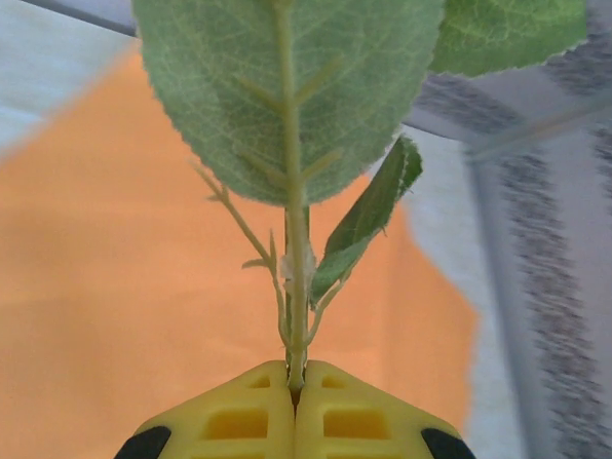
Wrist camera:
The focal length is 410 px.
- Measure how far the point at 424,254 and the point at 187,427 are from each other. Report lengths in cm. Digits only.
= 51.7
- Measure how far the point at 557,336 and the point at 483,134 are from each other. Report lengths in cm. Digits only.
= 33.6
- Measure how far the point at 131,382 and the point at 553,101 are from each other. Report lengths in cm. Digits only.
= 63.5
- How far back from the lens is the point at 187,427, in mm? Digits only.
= 63
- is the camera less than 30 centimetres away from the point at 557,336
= No.
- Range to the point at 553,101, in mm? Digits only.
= 584
